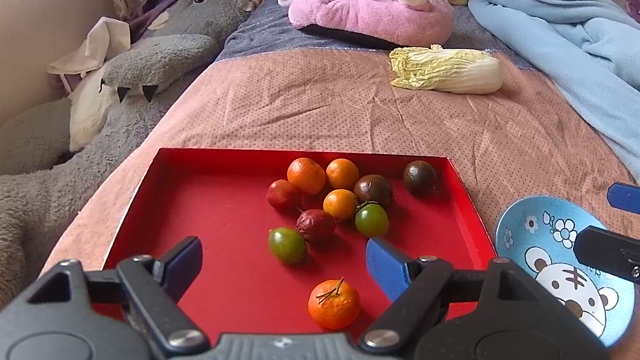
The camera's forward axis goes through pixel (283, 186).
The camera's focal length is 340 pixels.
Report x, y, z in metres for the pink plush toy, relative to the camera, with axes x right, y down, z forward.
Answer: (0.169, -0.307, 0.597)
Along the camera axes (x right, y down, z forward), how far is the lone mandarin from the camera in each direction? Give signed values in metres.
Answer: (0.035, 0.101, 0.220)
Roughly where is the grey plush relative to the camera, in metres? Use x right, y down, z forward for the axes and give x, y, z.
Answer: (-0.472, -0.139, 0.804)
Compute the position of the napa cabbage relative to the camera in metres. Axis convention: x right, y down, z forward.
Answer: (0.268, -0.142, 0.497)
